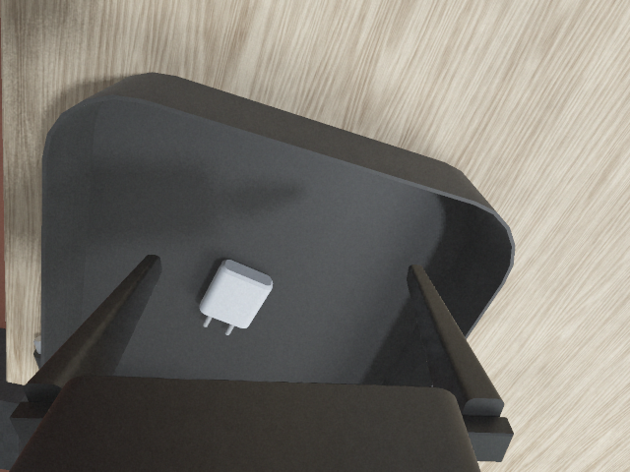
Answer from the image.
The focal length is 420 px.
<question>Between the point at x=602, y=469 and the bin near x=262, y=224, what's closest to the camera? Answer in a sentence.</question>
<answer>That would be the bin near x=262, y=224.</answer>
<question>Between the charger near x=235, y=295 and the point at x=598, y=384, what's closest to the camera? Answer in a sentence.</question>
<answer>That would be the charger near x=235, y=295.</answer>
<question>Between the point at x=266, y=153 and the point at x=518, y=420, what's closest to the camera? Answer in a sentence.</question>
<answer>That would be the point at x=266, y=153.</answer>
<question>Between the point at x=534, y=43 and the point at x=190, y=230, what's closest to the camera? Answer in a sentence.</question>
<answer>That would be the point at x=534, y=43.</answer>
<question>Estimate the distance from the camera to the point at x=16, y=50. Use m. Roughly is fine. Tell me briefly.</question>
<answer>Estimated at 0.24 m.</answer>
<question>Taking depth into account, what's the distance between the point at x=598, y=384 and the bin near x=262, y=224? Use m. Roughly is fine. Tell me briefly.</question>
<answer>approx 0.36 m</answer>
